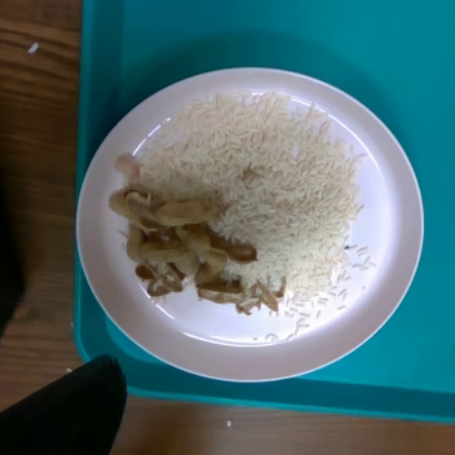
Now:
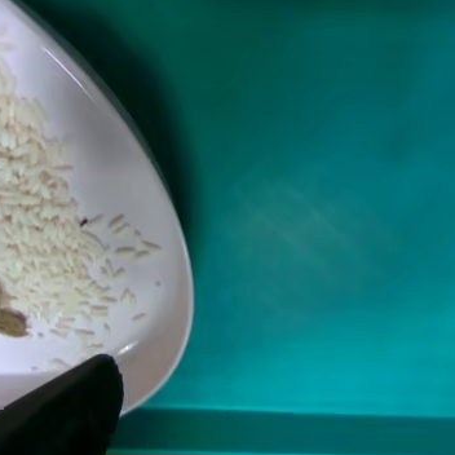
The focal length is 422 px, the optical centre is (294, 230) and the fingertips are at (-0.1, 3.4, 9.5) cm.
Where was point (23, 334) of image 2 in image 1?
[275, 310]
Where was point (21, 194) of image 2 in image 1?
[333, 228]
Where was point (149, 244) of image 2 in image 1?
[371, 264]
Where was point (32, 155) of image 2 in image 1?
[346, 210]
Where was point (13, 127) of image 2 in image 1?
[346, 197]
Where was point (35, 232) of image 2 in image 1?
[326, 248]
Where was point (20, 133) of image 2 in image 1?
[345, 200]
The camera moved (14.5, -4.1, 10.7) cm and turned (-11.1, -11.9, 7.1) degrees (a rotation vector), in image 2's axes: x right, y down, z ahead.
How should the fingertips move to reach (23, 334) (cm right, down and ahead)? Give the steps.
Match in image 1: (275, 310)
Lens distortion: small
Corrected for the turn = (275, 310) rotated by (11.1, 11.9, -7.1) degrees = (368, 224)
Parallax in x = 368 − 23 = 345 px
Pixels from centre = 368 − 294 = 74 px
Depth = (focal length × move right − pixels from centre × move ahead) ÷ parallax = (422 × 14.5 − 74 × 10.7) ÷ 345 = (6119 − 791.8) ÷ 345 = 5327.2 ÷ 345 = 15.4 cm
Right of the camera = (x − centre x) × depth ÷ focal length = (23 − 294) × 15.4 ÷ 422 = -9.9 cm
Down from the camera = (y − centre y) × depth ÷ focal length = (334 − 230) × 15.4 ÷ 422 = 3.8 cm
Offset = (right, down, depth) − fingertips = (-9.9, 3.8, 15.4) − (-0.1, 3.4, 9.5) = (-9.8, 0.4, 5.9) cm
Between the fingers? no
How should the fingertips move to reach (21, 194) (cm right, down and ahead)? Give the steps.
Match in image 1: (333, 228)
Lens distortion: small
Corrected for the turn = (333, 228) rotated by (11.1, 11.9, -7.1) degrees = (421, 132)
Parallax in x = 421 − 21 = 400 px
Pixels from centre = 421 − 294 = 127 px
Depth = (focal length × move right − pixels from centre × move ahead) ÷ parallax = (422 × 14.5 − 127 × 10.7) ÷ 400 = (6119 − 1358.9) ÷ 400 = 4760.1 ÷ 400 = 11.9 cm
Right of the camera = (x − centre x) × depth ÷ focal length = (21 − 294) × 11.9 ÷ 422 = -7.7 cm
Down from the camera = (y − centre y) × depth ÷ focal length = (194 − 230) × 11.9 ÷ 422 = -1.0 cm
Offset = (right, down, depth) − fingertips = (-7.7, -1.0, 11.9) − (-0.1, 3.4, 9.5) = (-7.6, -4.4, 2.4) cm
Between the fingers? no
